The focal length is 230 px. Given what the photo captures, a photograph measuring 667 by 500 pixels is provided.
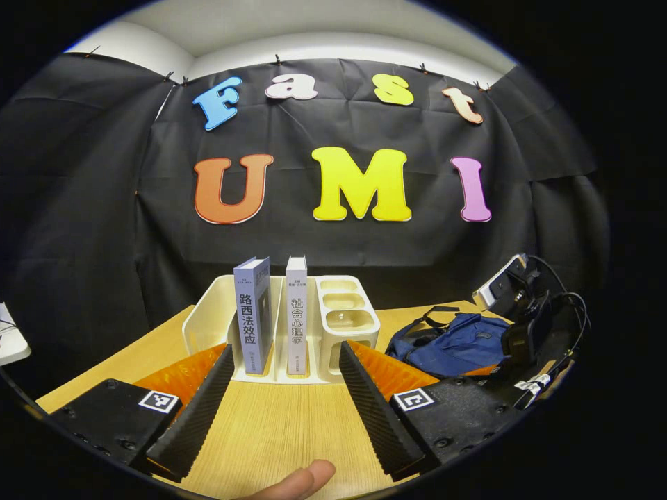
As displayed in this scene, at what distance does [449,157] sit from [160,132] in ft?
4.187

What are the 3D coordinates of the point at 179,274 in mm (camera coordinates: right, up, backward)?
(-590, -110, -697)

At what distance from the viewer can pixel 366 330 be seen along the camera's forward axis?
0.363 meters

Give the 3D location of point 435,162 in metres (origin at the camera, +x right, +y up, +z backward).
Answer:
(0.441, 0.401, -0.782)

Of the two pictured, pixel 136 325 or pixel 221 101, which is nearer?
pixel 136 325

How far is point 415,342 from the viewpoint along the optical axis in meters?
0.457

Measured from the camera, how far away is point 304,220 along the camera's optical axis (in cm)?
75.8

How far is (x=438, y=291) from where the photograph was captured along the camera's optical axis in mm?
825

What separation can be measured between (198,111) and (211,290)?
0.930 meters

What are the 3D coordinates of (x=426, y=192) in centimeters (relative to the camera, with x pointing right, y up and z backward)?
(37.2, 24.7, -77.9)

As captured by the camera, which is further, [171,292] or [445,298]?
[445,298]

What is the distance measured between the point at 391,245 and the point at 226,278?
56.5 cm

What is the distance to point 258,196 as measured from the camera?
0.734m

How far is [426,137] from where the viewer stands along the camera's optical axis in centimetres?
77.9

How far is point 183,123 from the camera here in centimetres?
66.4

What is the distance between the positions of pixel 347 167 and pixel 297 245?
378mm

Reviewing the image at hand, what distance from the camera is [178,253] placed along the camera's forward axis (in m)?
0.685

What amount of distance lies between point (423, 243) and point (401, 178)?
0.288 metres

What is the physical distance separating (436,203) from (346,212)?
1.200 ft

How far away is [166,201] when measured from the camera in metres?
0.661

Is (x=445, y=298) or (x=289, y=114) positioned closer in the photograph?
(x=289, y=114)
